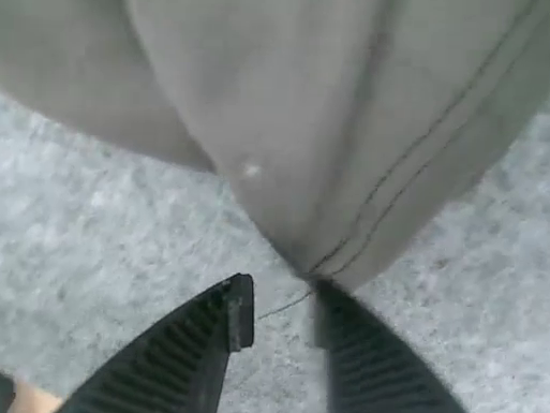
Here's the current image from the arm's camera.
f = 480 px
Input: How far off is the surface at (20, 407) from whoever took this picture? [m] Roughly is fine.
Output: 0.16 m
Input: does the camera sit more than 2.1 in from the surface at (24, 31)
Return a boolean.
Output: True
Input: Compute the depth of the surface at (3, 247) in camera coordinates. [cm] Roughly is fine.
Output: 14 cm
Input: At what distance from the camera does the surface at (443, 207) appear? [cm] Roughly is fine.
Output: 14 cm
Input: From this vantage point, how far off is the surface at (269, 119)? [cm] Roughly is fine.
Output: 12 cm
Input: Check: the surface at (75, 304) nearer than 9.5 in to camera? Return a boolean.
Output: True
